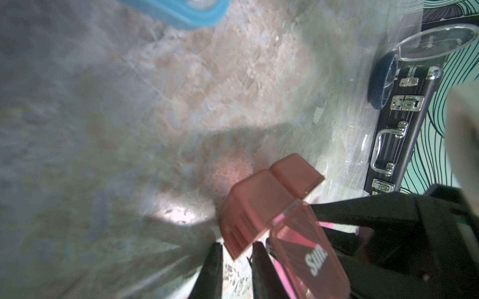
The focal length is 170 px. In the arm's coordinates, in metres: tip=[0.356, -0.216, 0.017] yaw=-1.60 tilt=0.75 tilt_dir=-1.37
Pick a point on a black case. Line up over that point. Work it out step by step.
Black case: at (423, 72)
Where the gripper would land: (236, 246)
Gap right in the picture ≈ 0.379 m
Gap up in the picture ≈ 0.107 m
Picture right, in the arm's axes = (cos(yaw), sin(yaw)) = (cos(-1.60), sin(-1.60)) = (-0.029, -1.000)
Picture up, in the arm's axes = (-sin(yaw), cos(yaw)) = (1.000, -0.029)
Move = gap right × picture right + gap up × picture up = 0.379 × (-0.029, -1.000) + 0.107 × (1.000, -0.029) = (0.096, -0.382) m
Goal = tip + move = (0.356, -0.216) + (0.096, -0.382) = (0.452, -0.598) m
Distance to move = √(0.096² + (-0.382)²) = 0.394 m
Lined up before the move (within 0.02 m)? 0.394 ≥ 0.02, so no
